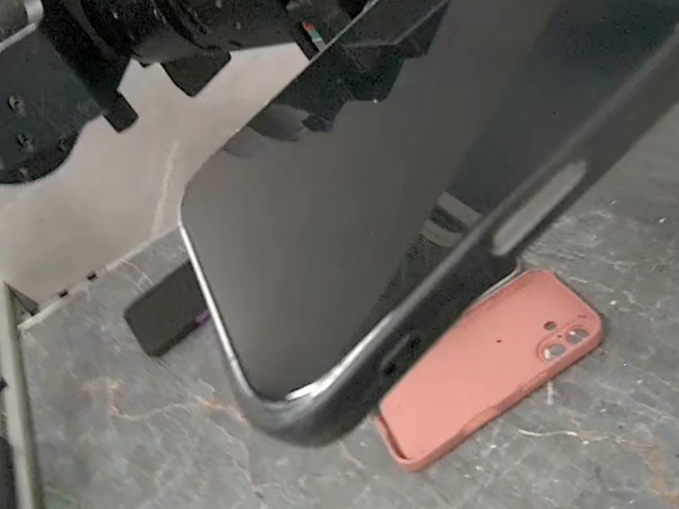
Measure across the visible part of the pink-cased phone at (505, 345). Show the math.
Actual size ~ 15.1 cm
Edges: (383, 432), (578, 295)
Size in pixels = sqrt((578 - 383)**2 + (432 - 295)**2) = 238 px
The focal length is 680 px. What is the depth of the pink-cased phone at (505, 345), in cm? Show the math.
Depth = focal length * actual size / size in pixels = 680 * 15.1 / 238 = 43.1 cm
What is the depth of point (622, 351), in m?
0.411
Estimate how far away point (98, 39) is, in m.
0.232
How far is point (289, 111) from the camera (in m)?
0.154
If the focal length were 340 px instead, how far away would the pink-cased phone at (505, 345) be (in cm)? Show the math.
Depth = focal length * actual size / size in pixels = 340 * 15.1 / 238 = 21.6 cm
